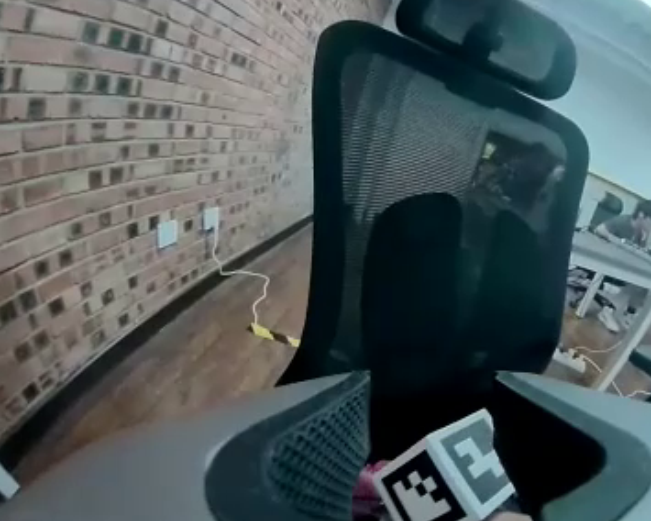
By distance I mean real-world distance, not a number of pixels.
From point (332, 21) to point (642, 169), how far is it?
3.517 m

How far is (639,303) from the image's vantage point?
4.202ft

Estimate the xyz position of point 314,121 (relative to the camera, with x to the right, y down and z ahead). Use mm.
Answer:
(-20, -164, 319)

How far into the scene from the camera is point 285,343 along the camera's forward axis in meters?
1.164

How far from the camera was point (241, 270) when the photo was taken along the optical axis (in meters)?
1.594

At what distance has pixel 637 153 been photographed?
157.6cm

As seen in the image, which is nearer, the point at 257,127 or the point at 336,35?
the point at 336,35

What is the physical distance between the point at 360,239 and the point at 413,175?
0.111m

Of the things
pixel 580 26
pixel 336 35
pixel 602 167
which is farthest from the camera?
pixel 602 167

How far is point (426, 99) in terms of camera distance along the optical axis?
1.104 feet

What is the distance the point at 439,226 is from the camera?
34.1 cm

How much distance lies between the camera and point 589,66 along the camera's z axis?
146.6 centimetres

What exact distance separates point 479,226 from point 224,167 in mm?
1141

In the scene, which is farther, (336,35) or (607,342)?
(607,342)

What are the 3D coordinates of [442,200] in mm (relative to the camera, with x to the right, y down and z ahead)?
(154, -81, 341)

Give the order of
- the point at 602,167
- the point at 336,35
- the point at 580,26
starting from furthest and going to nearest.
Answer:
1. the point at 602,167
2. the point at 580,26
3. the point at 336,35

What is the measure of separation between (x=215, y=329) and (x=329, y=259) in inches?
39.36

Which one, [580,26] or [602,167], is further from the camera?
[602,167]

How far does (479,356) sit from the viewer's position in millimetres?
373

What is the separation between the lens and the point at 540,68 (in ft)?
1.050

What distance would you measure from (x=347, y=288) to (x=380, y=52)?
0.323 m

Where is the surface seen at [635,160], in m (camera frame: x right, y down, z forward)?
(3.266, -1.112, 1.618)

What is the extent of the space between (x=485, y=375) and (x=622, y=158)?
3.381 m
